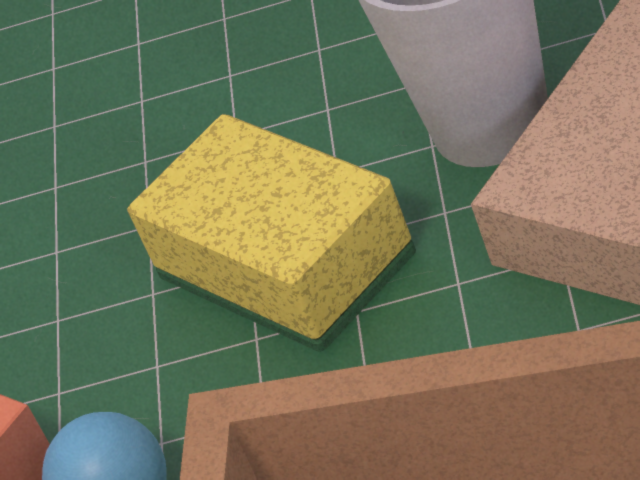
Q: Can you estimate how far the sponge at (273, 230) is from the spot at pixel (544, 337)?
A: 26.7 cm
Q: Less than 69 cm between the lens and the spot at pixel (608, 318)? Reply YES or NO.
A: NO
Q: Looking from the camera, how much further away is the spot at pixel (121, 98) than the sponge at (273, 230)?
A: 14.4 cm
Q: What depth would a depth sensor at the camera report for the spot at pixel (548, 213)?
A: 85.7 cm
